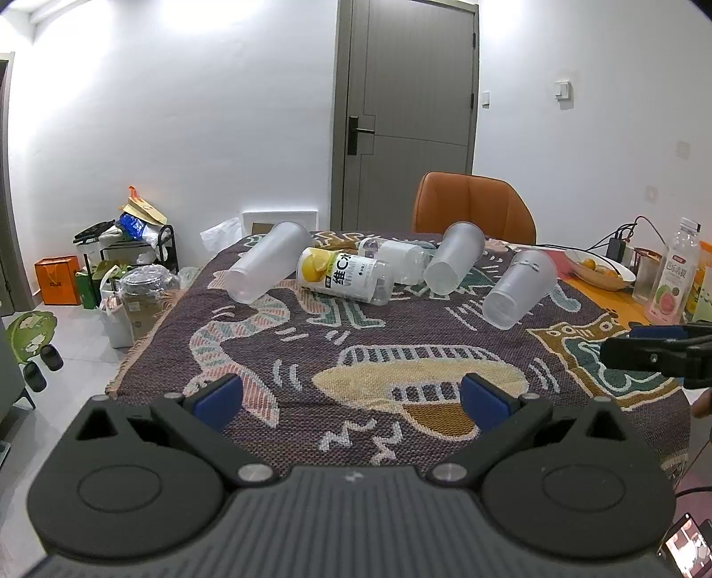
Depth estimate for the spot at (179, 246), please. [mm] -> 1855
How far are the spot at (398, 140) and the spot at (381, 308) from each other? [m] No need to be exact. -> 1.64
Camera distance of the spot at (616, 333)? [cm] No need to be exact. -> 38
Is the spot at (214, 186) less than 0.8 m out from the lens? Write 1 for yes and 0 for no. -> 0
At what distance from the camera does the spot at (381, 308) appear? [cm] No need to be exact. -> 44
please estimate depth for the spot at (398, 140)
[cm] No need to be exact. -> 177
